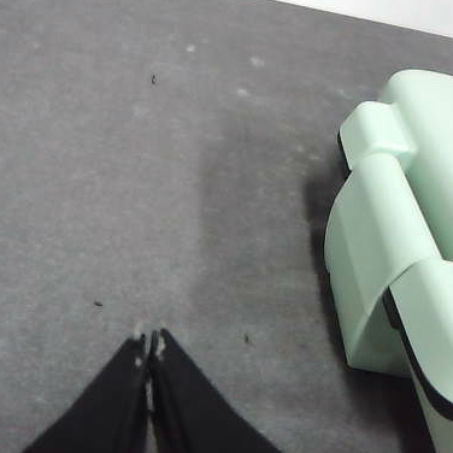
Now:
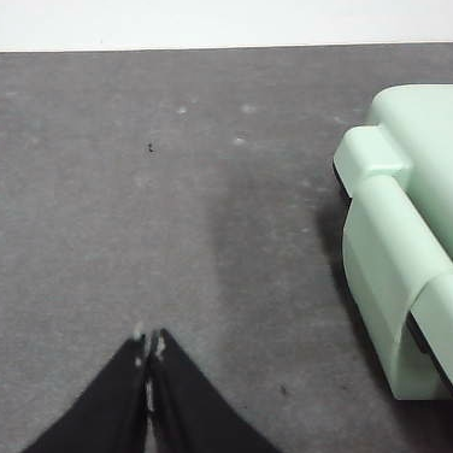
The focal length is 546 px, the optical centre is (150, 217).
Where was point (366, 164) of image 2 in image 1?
[373, 140]
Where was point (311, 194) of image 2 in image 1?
[303, 160]
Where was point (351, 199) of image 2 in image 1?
[350, 171]
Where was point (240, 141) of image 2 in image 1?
[243, 93]
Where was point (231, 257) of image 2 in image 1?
[217, 205]
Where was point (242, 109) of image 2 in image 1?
[251, 60]
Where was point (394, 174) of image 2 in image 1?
[398, 155]
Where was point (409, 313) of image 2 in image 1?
[387, 289]
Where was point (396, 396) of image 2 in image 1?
[350, 364]
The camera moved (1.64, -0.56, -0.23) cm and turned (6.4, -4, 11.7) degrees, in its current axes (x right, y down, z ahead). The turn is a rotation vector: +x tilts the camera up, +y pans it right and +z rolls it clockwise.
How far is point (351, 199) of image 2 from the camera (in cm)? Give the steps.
Match in image 1: (350, 171)
Lens distortion: small
Without the rotation = (350, 171) rotated by (-6.4, 4, -11.7) degrees = (385, 187)
Disparity in x = 385 − 351 = 34 px
Pixels from centre = 385 − 150 = 235 px
Depth = (focal length × move right − pixels from centre × move ahead) ÷ disparity = (546 × 1.64 − 235 × (-0.23)) ÷ 34 = (895.44 − (-54.05)) ÷ 34 = 949.49 ÷ 34 = 27.9 cm
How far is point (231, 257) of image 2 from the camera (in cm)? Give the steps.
Match in image 1: (217, 205)
Lens distortion: small
Without the rotation = (217, 205) rotated by (-6.4, 4, -11.7) degrees = (258, 248)
Disparity in x = 258 − 231 = 27 px
Pixels from centre = 258 − 150 = 108 px
Depth = (focal length × move right − pixels from centre × move ahead) ÷ disparity = (546 × 1.64 − 108 × (-0.23)) ÷ 27 = (895.44 − (-24.84)) ÷ 27 = 920.28 ÷ 27 = 34.1 cm
